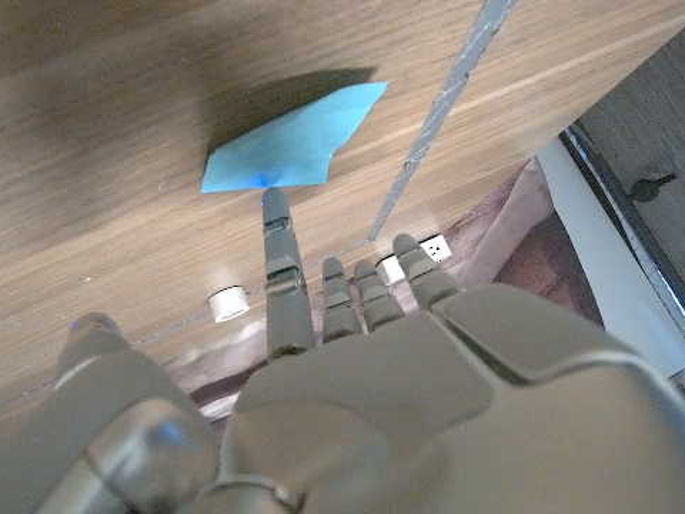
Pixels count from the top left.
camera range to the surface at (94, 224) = 6 in
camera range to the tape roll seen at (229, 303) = 13 in
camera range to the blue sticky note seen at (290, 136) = 6 in
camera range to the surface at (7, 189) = 4 in
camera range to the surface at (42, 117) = 4 in
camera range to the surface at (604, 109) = 57 in
